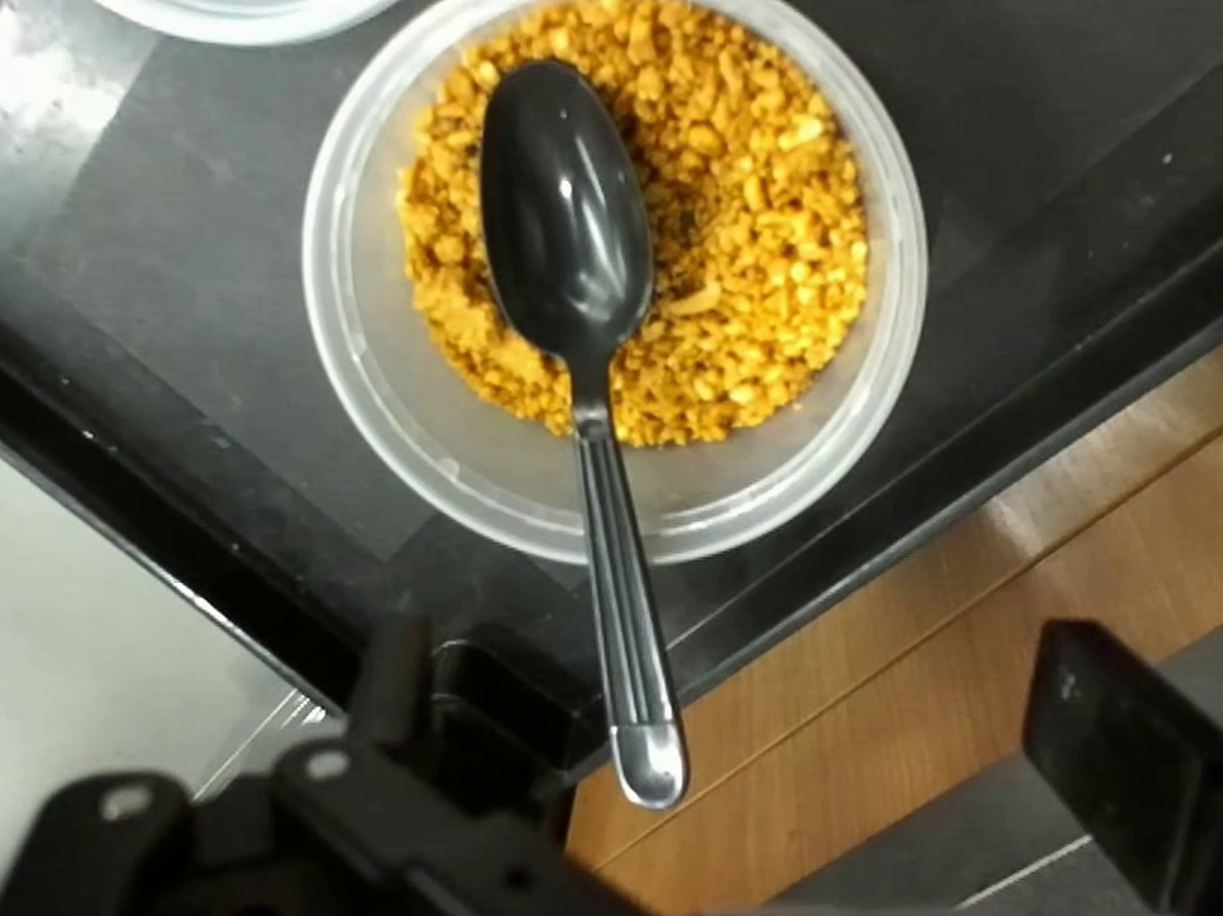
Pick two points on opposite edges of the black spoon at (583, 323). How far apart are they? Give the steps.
Physical size ~ 15.2 cm
Edges: (530, 64), (682, 796)
Apparent size = sqrt((682 - 530)**2 + (796 - 64)**2) = 748 px
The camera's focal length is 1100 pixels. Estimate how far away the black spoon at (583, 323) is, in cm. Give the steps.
Depth = focal length * physical size / apparent size = 1100 * 15.2 / 748 = 22.4 cm
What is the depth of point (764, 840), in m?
0.414
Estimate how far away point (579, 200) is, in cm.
21.5
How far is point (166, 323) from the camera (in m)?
0.280
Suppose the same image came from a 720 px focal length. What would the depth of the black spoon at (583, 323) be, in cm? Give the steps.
Depth = focal length * physical size / apparent size = 720 * 15.2 / 748 = 14.6 cm
